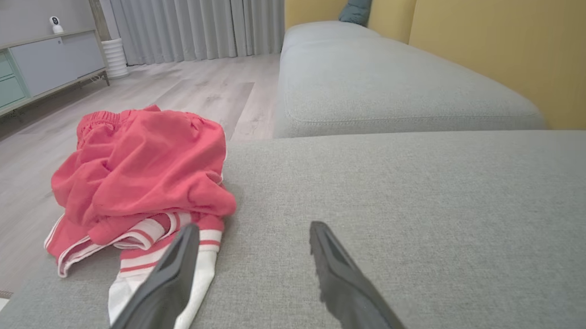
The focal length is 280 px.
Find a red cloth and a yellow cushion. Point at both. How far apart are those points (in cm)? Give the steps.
Red cloth: at (137, 181), depth ≈ 21.1 cm
Yellow cushion: at (529, 36), depth ≈ 61.0 cm
Gap across the image ≈ 83.3 cm
Depth gap = 61.0 − 21.1 = 39.9 cm
Total distance = √(gap across the image² + depth gap²) = √(83.3² + 39.9²) = 92.4 cm
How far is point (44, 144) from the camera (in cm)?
157.6
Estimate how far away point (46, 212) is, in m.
1.011
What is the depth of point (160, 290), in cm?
7.4
